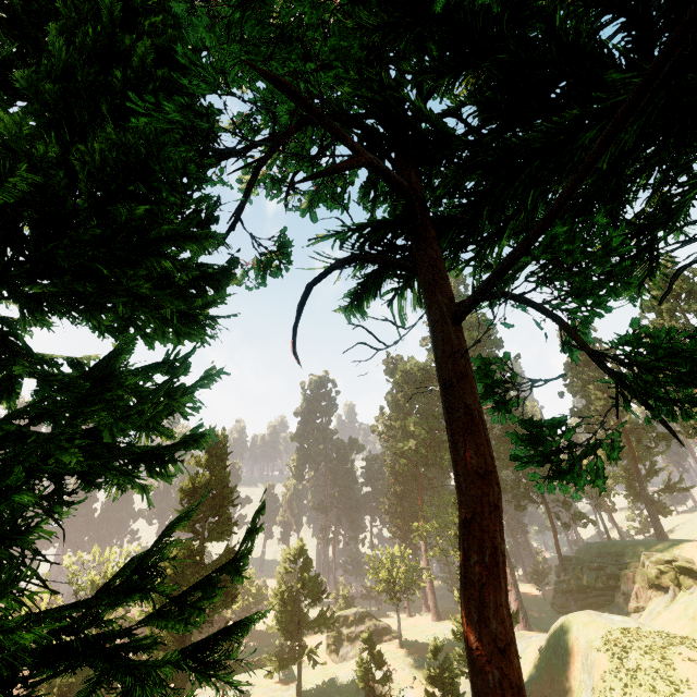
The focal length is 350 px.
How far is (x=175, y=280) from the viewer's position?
4.57 metres

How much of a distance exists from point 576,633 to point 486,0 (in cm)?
4095

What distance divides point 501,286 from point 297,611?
135ft

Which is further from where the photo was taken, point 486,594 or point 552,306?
point 552,306

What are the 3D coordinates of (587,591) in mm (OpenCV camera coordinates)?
(29517, 30055, 43031)

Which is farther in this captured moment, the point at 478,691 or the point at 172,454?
the point at 172,454

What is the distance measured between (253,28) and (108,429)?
577 cm

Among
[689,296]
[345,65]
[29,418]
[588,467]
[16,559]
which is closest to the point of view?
[16,559]

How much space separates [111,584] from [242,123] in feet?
36.3

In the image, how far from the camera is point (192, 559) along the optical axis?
87.3 ft

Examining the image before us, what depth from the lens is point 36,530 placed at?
1.85 m

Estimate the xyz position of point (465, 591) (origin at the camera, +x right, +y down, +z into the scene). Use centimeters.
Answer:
(139, 288, 412)

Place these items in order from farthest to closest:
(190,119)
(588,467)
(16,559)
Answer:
1. (588,467)
2. (190,119)
3. (16,559)

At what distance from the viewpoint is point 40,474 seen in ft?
14.8

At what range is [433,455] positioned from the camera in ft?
178

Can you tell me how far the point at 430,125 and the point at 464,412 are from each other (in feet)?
16.7

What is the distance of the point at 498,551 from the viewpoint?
165 inches

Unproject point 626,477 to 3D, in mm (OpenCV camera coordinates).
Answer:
(44064, 20437, 55188)

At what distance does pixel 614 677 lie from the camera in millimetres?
23531

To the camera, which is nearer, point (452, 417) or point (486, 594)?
point (486, 594)

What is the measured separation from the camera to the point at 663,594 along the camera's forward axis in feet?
111

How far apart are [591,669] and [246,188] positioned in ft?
128

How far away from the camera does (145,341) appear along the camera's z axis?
5.79 metres
